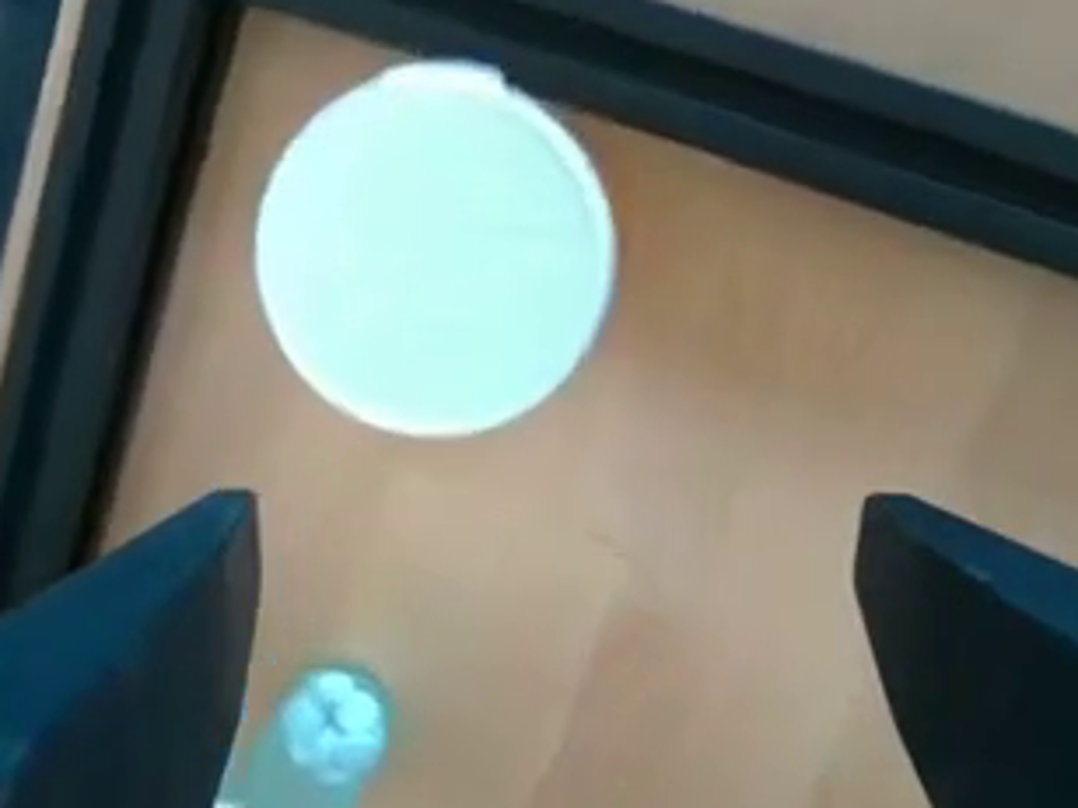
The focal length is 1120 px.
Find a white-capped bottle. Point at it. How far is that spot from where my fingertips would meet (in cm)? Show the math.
Where the fingertips would meet: pixel (575, 524), depth ≈ 10.9 cm
White-capped bottle: pixel (435, 250), depth ≈ 13.7 cm
Ahead = object depth - fingertip depth = 13.7 - 10.9 = 2.8 cm
Right of the fingertips ≈ -1.4 cm
Down from the fingertips ≈ -2.9 cm
Distance = √(ahead² + right² + down²) = √(2.8² + (-1.4)² + (-2.9)²) = 4.3 cm
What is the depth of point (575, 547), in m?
0.208
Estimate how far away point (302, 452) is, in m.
0.220
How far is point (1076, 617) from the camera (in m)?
0.077
